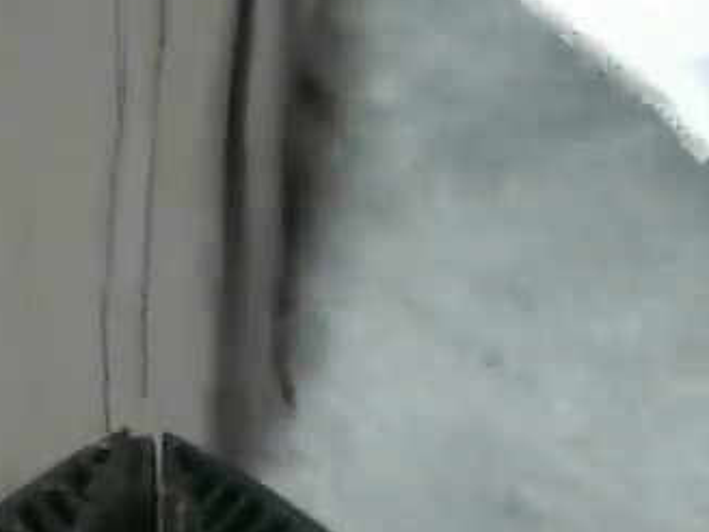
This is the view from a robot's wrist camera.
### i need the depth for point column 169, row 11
162 millimetres.

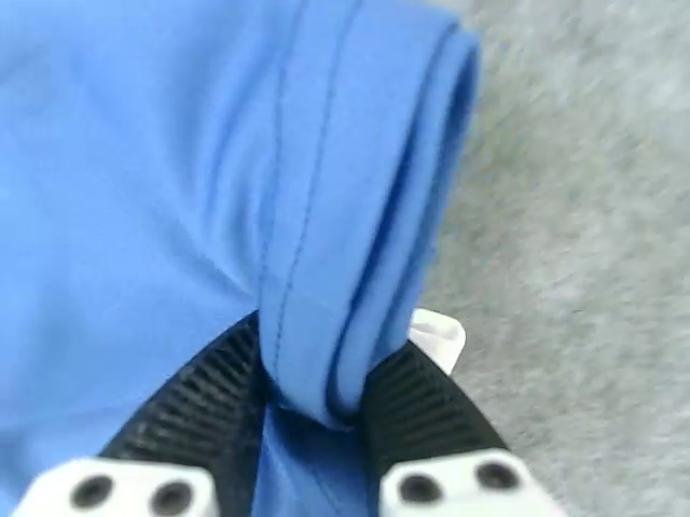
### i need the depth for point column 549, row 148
134 millimetres.

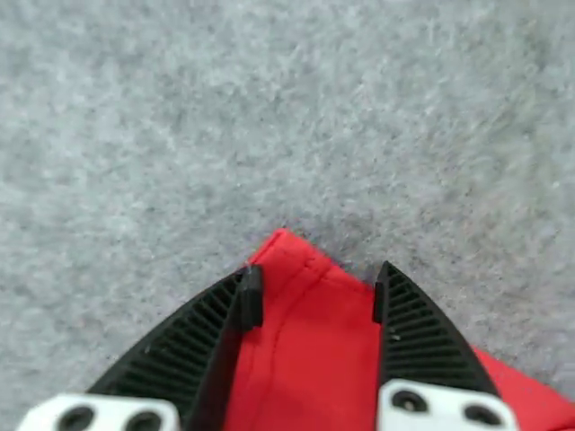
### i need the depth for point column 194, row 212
114 millimetres.

